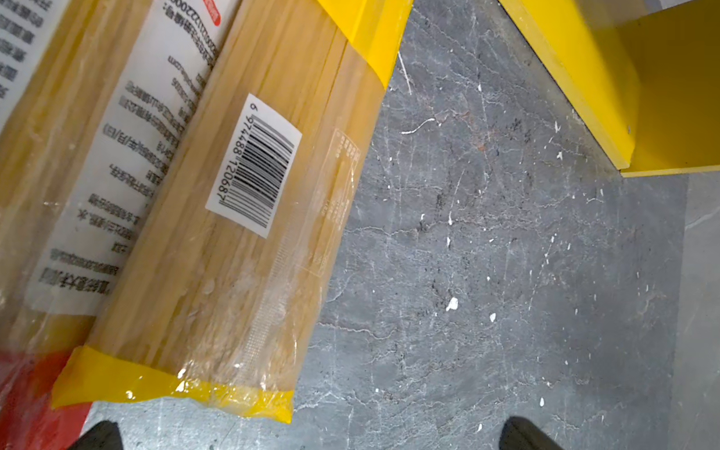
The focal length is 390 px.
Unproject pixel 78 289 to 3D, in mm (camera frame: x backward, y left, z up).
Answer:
(-95, 74, -16)

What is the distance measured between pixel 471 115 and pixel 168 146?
0.716 ft

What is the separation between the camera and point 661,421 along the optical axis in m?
0.626

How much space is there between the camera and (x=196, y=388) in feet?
0.373

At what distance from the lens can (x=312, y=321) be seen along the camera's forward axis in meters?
0.156

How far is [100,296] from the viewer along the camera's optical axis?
10.2 cm

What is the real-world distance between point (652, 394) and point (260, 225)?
2.230ft

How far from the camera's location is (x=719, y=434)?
2.208ft

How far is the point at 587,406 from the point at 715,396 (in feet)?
1.393

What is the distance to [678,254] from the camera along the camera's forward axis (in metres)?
0.703

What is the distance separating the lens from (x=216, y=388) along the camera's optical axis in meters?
0.119

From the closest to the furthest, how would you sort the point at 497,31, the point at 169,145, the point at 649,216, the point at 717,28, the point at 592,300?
1. the point at 169,145
2. the point at 497,31
3. the point at 592,300
4. the point at 717,28
5. the point at 649,216

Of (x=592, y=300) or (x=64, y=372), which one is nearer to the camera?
(x=64, y=372)

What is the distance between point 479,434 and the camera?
0.943 ft

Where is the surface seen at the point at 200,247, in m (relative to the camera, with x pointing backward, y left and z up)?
(-0.115, 0.049, -0.006)

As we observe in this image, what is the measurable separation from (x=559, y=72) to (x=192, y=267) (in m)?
0.355

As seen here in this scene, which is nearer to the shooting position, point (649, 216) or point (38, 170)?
point (38, 170)

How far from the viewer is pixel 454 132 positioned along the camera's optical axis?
265 mm

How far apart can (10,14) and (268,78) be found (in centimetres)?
7.1

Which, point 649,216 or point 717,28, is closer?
point 717,28

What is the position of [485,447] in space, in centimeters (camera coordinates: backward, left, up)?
(-29.2, -8.7, -14.8)

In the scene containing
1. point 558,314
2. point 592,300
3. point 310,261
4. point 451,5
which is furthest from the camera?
point 592,300

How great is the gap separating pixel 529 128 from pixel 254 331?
0.290 metres
